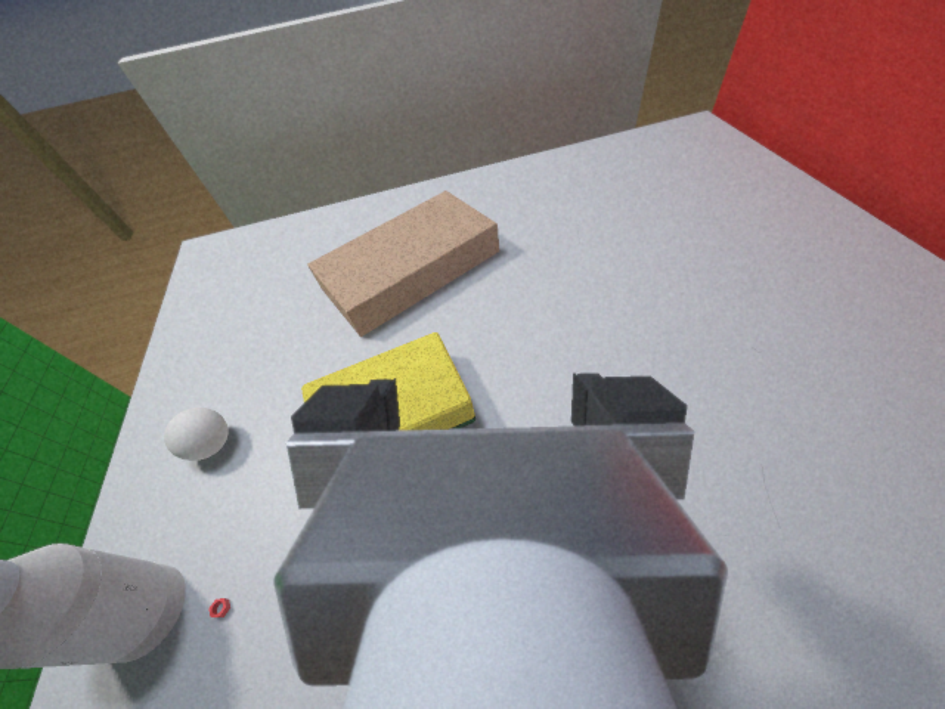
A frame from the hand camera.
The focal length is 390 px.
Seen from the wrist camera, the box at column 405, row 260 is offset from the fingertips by 7 centimeters left.
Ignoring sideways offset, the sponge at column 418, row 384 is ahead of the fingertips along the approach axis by 12 centimeters.
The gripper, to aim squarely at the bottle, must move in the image down.
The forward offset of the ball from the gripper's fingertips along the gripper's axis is 11 centimeters.
